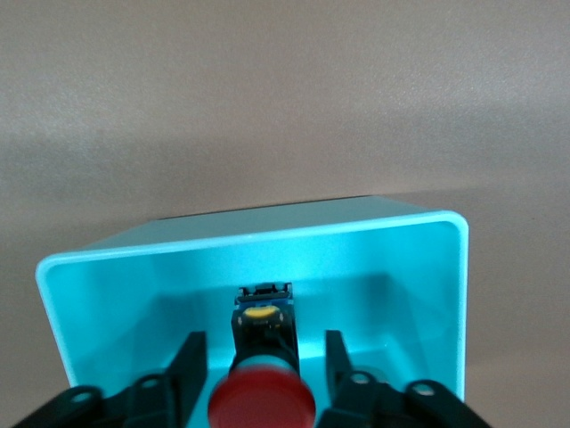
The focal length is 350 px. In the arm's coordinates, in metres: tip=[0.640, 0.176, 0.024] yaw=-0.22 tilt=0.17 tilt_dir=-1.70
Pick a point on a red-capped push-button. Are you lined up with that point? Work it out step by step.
Red-capped push-button: at (262, 392)
Where the gripper would land: (268, 315)
Gap right in the picture ≈ 0.001 m
Gap up in the picture ≈ 0.019 m (as if seen from straight overhead; perspective puts the point's pixel below the landing spot)
Picture right, in the arm's axes = (cos(yaw), sin(yaw)) = (cos(-0.22), sin(-0.22)) = (0.976, -0.218)
Picture up, in the arm's axes = (-sin(yaw), cos(yaw)) = (0.218, 0.976)
Move = gap right · picture right + gap up · picture up = 0.001 · (0.976, -0.218) + 0.019 · (0.218, 0.976) = (0.005, 0.018) m
Goal = tip + move = (0.640, 0.176) + (0.005, 0.018) = (0.645, 0.194) m
Length of the move = √(0.005² + 0.018²) = 0.019 m
Lined up (within 0.02 m)? 0.019 < 0.02, so yes
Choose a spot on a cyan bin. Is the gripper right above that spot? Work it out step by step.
Cyan bin: at (427, 277)
Where the gripper would land: (268, 315)
Gap right in the picture ≈ 0.068 m
Gap up in the picture ≈ 0.042 m
Picture right, in the arm's axes = (cos(yaw), sin(yaw)) = (cos(-0.22), sin(-0.22)) = (0.976, -0.218)
Picture up, in the arm's axes = (-sin(yaw), cos(yaw)) = (0.218, 0.976)
Move = gap right · picture right + gap up · picture up = 0.068 · (0.976, -0.218) + 0.042 · (0.218, 0.976) = (0.076, 0.026) m
Goal = tip + move = (0.640, 0.176) + (0.076, 0.026) = (0.716, 0.202) m
Length of the move = √(0.076² + 0.026²) = 0.080 m
Lined up (within 0.02 m)? 0.080 ≥ 0.02, so no
